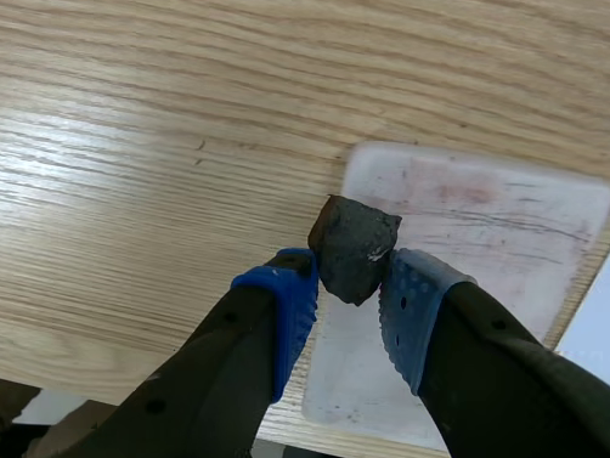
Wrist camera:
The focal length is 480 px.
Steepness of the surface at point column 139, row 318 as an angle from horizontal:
0°
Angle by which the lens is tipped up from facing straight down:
30°
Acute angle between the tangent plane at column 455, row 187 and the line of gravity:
84°
